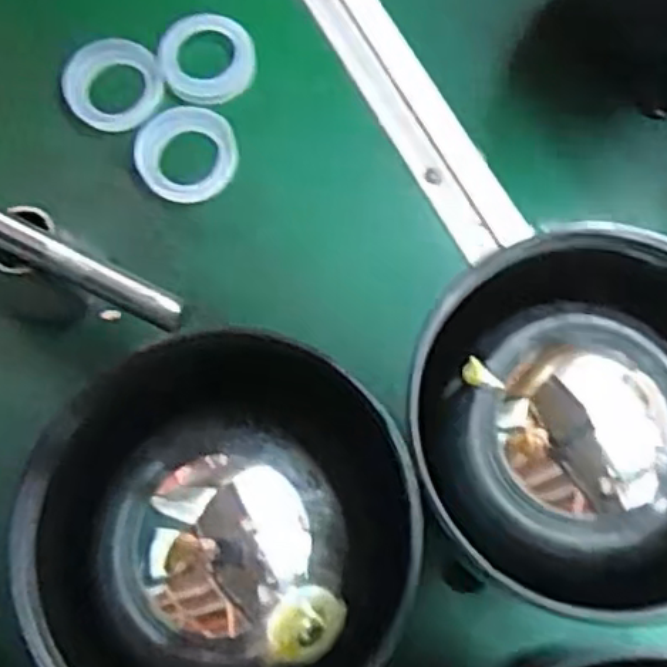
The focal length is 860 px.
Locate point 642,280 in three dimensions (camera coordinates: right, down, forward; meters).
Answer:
(0.115, -0.020, 0.313)

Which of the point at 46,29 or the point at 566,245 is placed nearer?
the point at 566,245

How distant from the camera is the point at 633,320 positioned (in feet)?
1.02

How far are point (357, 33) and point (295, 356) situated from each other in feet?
1.01

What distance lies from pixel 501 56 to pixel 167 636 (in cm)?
41.6

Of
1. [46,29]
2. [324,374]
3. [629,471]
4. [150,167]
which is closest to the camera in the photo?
[324,374]

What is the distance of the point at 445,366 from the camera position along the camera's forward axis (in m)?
0.32

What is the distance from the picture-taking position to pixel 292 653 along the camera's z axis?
288 mm

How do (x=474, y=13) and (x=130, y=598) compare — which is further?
(x=474, y=13)

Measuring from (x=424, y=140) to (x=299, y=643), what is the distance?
31.8 centimetres

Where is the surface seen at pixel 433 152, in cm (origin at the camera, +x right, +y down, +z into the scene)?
(6.0, -10.9, 50.8)

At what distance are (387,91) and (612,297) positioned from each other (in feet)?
0.82

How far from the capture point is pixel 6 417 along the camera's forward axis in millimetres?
490

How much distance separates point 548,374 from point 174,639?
0.525 feet

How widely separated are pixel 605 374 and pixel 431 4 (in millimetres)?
349

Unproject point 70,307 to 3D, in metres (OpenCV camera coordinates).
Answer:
(-0.148, -0.015, 0.494)

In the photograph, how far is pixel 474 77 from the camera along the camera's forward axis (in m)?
0.57

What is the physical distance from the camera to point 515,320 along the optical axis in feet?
1.05

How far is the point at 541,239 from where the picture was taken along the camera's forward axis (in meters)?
0.30

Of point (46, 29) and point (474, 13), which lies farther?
point (46, 29)

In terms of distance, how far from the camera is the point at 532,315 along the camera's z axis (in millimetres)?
318

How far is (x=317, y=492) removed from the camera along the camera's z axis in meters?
0.30

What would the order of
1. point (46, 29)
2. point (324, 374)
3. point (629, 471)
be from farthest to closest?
point (46, 29) → point (629, 471) → point (324, 374)
